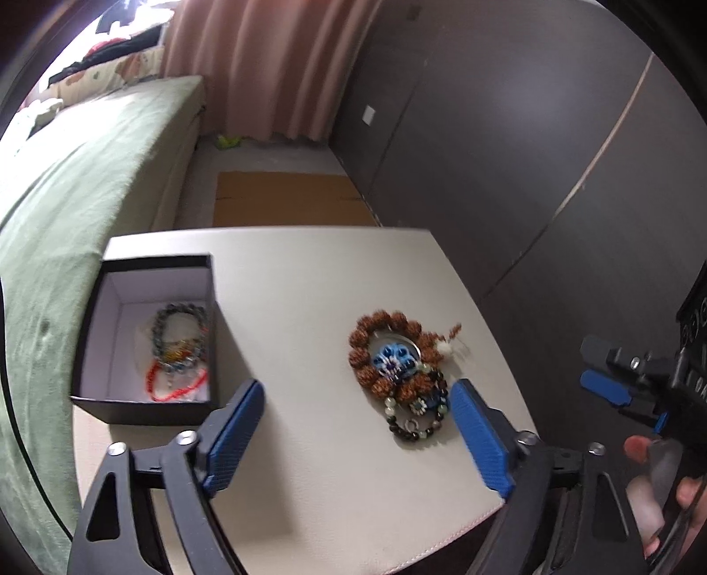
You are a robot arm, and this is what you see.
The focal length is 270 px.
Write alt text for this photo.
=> A gripper reaches over a small table holding beaded bracelets and an open box of jewellery.
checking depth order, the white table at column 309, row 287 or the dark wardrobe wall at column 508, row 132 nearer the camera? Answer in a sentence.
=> Between the white table at column 309, row 287 and the dark wardrobe wall at column 508, row 132, the one that comes first in depth is the white table.
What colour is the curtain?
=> dusty pink
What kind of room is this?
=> a bedroom
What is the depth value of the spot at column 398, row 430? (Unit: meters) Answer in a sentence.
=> From where the picture was taken, the spot at column 398, row 430 is about 0.197 metres away.
